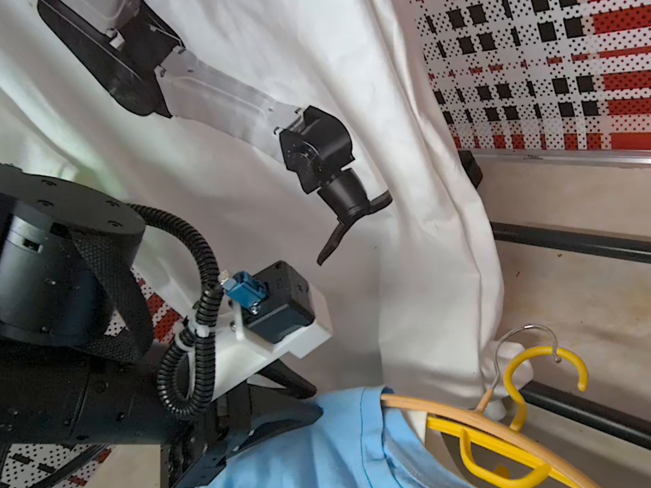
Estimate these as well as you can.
The distance between the lens and the spot at pixel column 196, row 133 is 352 mm.
Of the spot at pixel column 124, row 217 and the spot at pixel column 393, row 67, the more remote from the camera is the spot at pixel column 393, row 67.
The additional distance from the camera to the spot at pixel column 474, row 236, beyond the spot at pixel column 222, row 328, is 133 mm.
